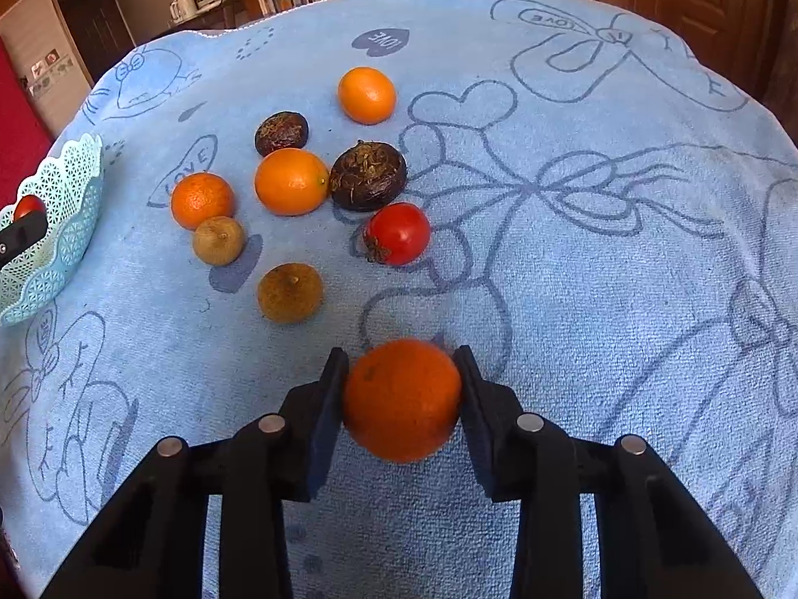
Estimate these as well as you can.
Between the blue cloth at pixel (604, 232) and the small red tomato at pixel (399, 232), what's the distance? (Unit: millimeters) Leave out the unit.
99
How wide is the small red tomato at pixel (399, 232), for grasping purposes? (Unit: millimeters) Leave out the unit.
29
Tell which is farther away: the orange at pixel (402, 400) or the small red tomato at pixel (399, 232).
small red tomato
